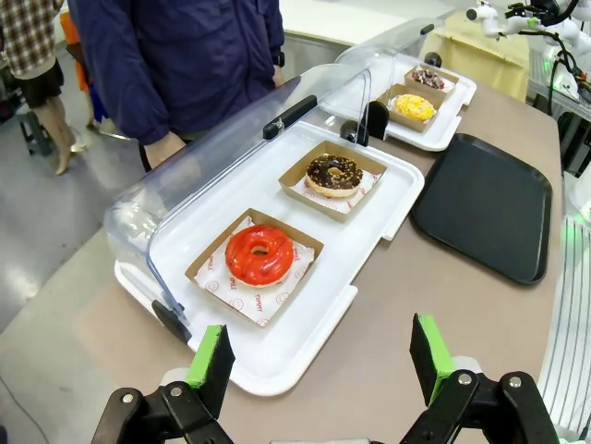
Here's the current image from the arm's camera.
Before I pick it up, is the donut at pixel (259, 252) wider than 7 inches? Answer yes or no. no
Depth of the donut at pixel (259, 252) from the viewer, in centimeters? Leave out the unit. 46.4
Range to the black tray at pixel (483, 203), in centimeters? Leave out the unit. 55.3
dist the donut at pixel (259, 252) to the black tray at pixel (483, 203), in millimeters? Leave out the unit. 416
